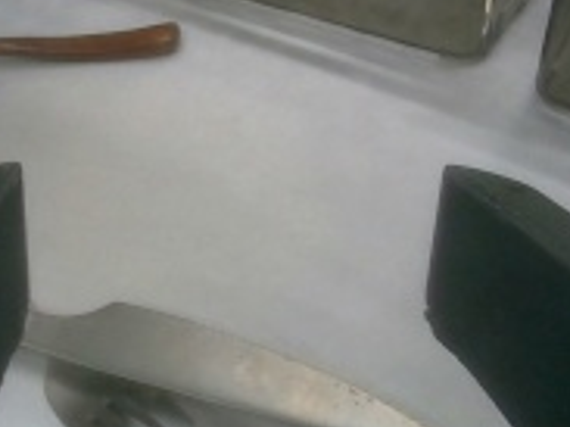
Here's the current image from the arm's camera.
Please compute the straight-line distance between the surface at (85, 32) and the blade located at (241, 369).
19.5 centimetres

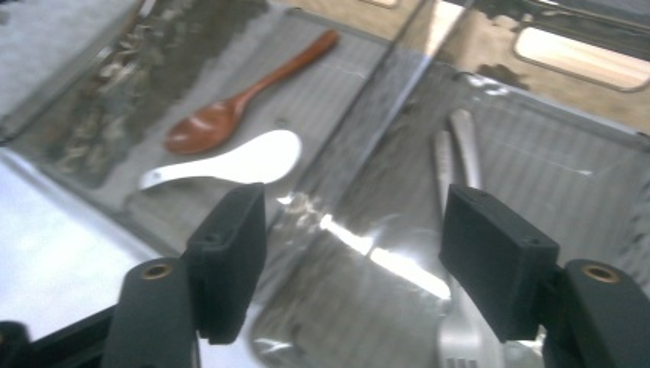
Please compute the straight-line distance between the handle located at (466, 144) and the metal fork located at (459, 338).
13.5 centimetres

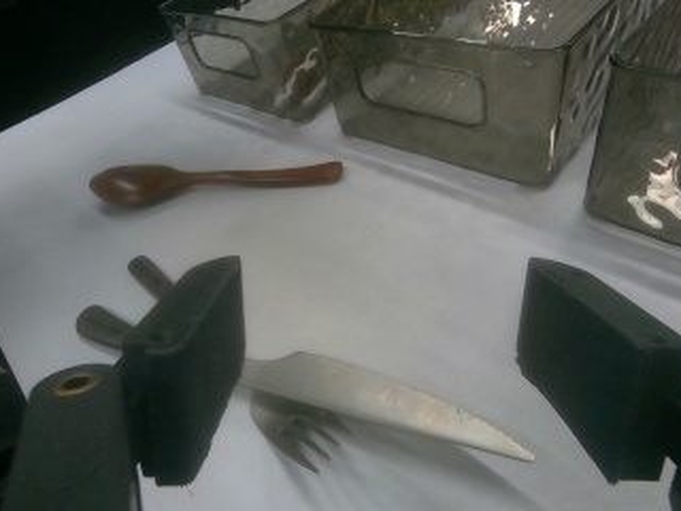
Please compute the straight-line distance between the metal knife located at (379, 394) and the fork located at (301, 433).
3.7 centimetres

